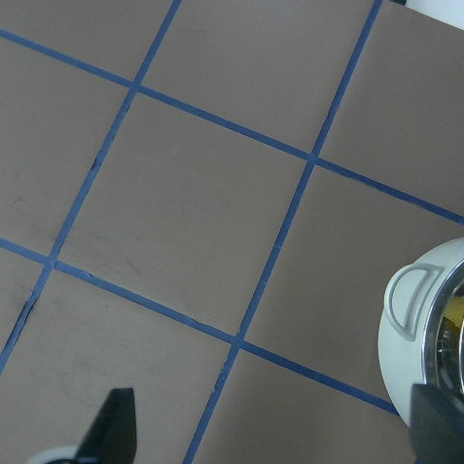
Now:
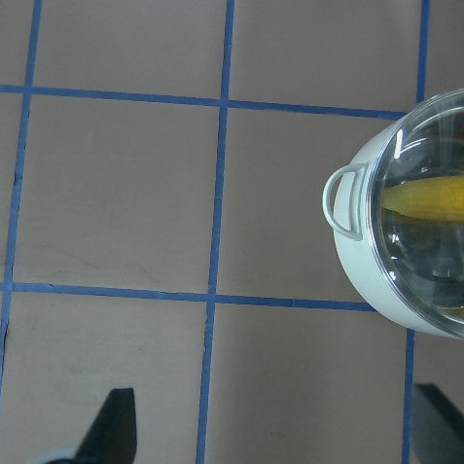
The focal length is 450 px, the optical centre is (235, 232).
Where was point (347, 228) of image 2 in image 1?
[402, 324]
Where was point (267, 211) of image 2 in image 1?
[320, 276]
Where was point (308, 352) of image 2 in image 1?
[315, 431]
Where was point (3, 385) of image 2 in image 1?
[11, 355]
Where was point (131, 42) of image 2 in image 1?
[245, 74]
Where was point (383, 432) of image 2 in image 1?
out of view
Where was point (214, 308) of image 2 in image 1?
[236, 353]
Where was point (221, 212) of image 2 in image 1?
[275, 261]
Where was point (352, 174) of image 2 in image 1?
[422, 272]
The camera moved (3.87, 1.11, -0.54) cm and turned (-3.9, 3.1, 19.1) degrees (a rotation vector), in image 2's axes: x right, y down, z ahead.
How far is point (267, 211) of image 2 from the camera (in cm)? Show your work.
Same point in image 1: (320, 276)
Lens distortion: small
With the camera's turn undone = (320, 276) rotated by (3.9, -3.1, -19.1) degrees = (300, 220)
Shift in x = 300 - 267 = 33 px
Pixels from centre = 300 - 235 = 65 px
Depth = (focal length × move right - pixels from centre × move ahead) / shift = (450 × 3.87 - 65 × (-0.54)) / 33 = (1741.5 - (-35.1)) / 33 = 1776.6 / 33 = 53.8 cm
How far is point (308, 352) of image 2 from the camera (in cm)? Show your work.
Same point in image 1: (315, 431)
Lens distortion: small
With the camera's turn undone = (315, 431) rotated by (3.9, -3.1, -19.1) degrees = (342, 362)
Shift in x = 342 - 308 = 34 px
Pixels from centre = 342 - 235 = 107 px
Depth = (focal length × move right - pixels from centre × move ahead) / shift = (450 × 3.87 - 107 × (-0.54)) / 34 = (1741.5 - (-57.78)) / 34 = 1799.28 / 34 = 52.9 cm
